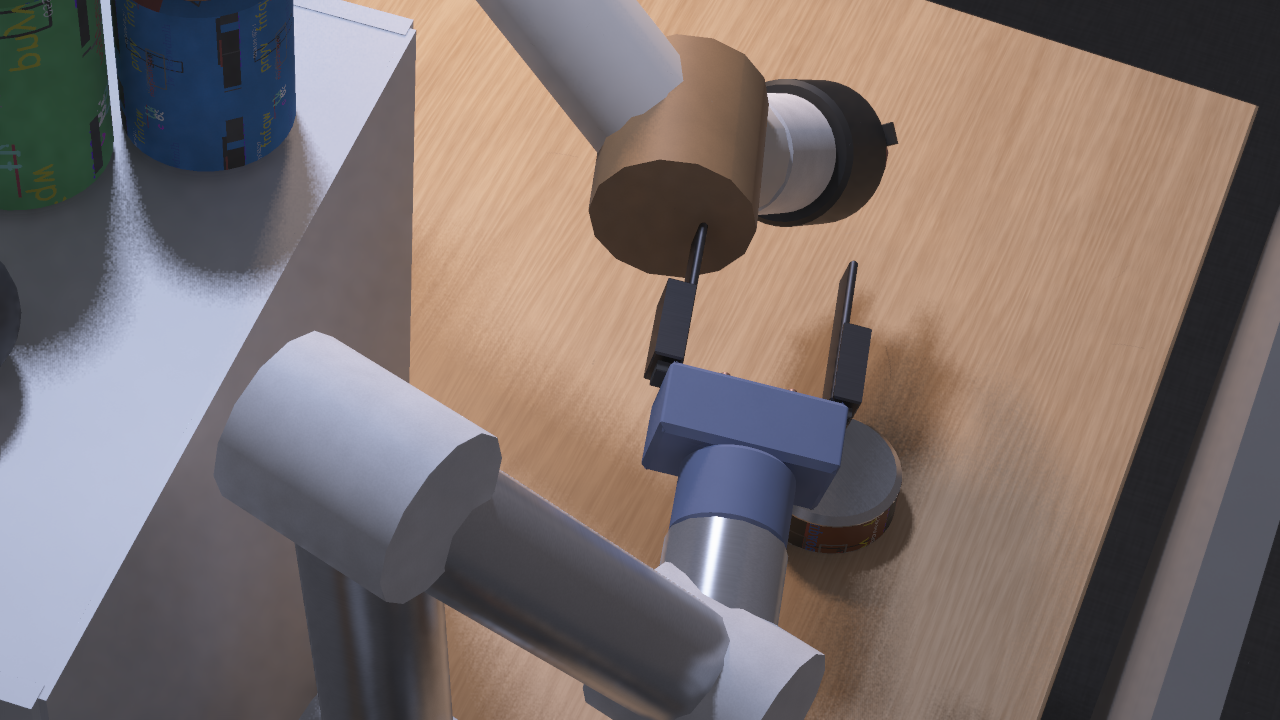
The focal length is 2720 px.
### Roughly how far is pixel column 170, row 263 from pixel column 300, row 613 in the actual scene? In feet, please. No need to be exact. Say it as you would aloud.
one foot

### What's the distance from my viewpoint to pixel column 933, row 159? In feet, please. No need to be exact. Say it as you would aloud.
six feet

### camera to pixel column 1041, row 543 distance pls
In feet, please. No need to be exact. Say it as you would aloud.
five feet

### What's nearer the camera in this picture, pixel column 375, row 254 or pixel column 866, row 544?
pixel column 375, row 254

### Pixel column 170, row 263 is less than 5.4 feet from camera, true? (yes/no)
yes

